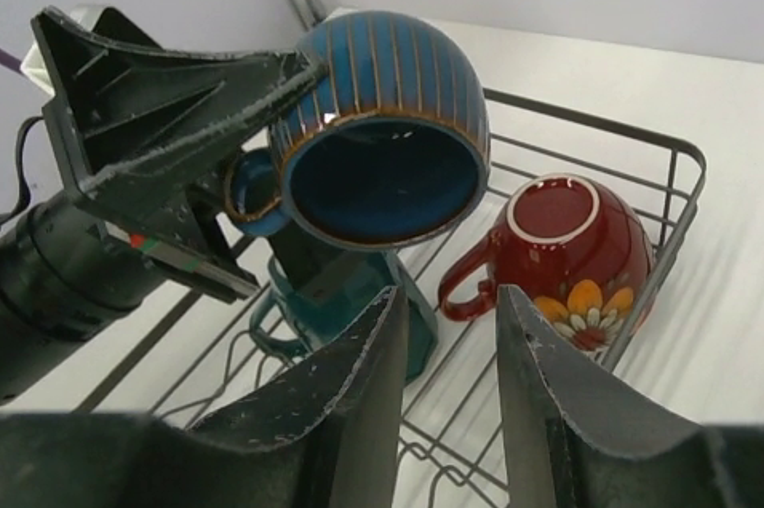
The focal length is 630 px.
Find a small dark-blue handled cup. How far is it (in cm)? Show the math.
Location: (379, 154)
Opposite edges: (359, 14), (397, 245)
Apparent size = √((397 − 359)² + (245 − 14)²) = 234 px
Physical size ≈ 9.2 cm
Depth = focal length × physical size / apparent size = 630 × 9.2 / 234 = 24.8 cm
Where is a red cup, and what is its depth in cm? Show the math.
Location: (568, 240)
Opposite edges: (481, 240), (646, 278)
Apparent size = √((646 − 481)² + (278 − 240)²) = 169 px
Physical size ≈ 10.3 cm
Depth = focal length × physical size / apparent size = 630 × 10.3 / 169 = 38.4 cm
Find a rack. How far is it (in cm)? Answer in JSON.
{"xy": [451, 488], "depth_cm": 38.7}
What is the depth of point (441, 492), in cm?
38.6
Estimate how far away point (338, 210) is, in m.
0.256
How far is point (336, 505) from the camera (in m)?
0.063
